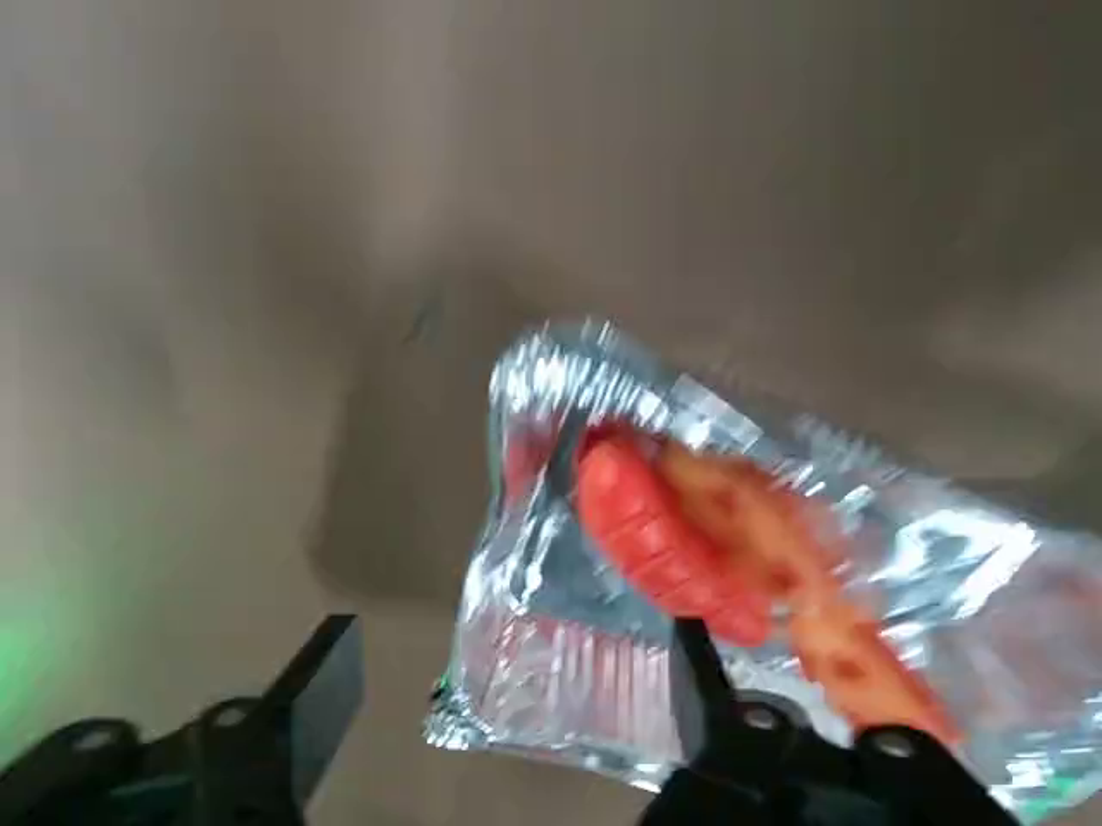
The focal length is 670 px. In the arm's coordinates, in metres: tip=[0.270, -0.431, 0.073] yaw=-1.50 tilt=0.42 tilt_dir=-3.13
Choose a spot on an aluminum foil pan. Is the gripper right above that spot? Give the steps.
Aluminum foil pan: pixel (569, 671)
Spot straight below the gripper: (530, 525)
Error right in the image ≈ 0.011 m
Error up in the image ≈ -0.045 m
Image right, in the arm's axes = (cos(yaw), sin(yaw)) = (cos(-1.50), sin(-1.50)) = (0.071, -0.997)
Image up, in the arm's axes = (-sin(yaw), cos(yaw)) = (0.997, 0.071)
Move = error right × image right + error up × image up = 0.011 × (0.071, -0.997) + (-0.045) × (0.997, 0.071) = (-0.044, -0.014) m
Target = tip + move = (0.270, -0.431) + (-0.044, -0.014) = (0.226, -0.445) m
Length of the move = √((-0.044)² + (-0.014)²) = 0.046 m
Lined up (within 0.02 m)? 0.046 ≥ 0.02, so no
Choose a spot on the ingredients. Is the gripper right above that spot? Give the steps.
Ingredients: pixel (730, 560)
Spot straight below the gripper: (530, 525)
Error right in the image ≈ 0.062 m
Error up in the image ≈ -0.025 m
Image right, in the arm's axes = (cos(yaw), sin(yaw)) = (cos(-1.50), sin(-1.50)) = (0.071, -0.997)
Image up, in the arm's axes = (-sin(yaw), cos(yaw)) = (0.997, 0.071)
Move = error right × image right + error up × image up = 0.062 × (0.071, -0.997) + (-0.025) × (0.997, 0.071) = (-0.021, -0.064) m
Target = tip + move = (0.270, -0.431) + (-0.021, -0.064) = (0.249, -0.495) m
Length of the move = √((-0.021)² + (-0.064)²) = 0.067 m
Lined up (within 0.02 m)? 0.067 ≥ 0.02, so no
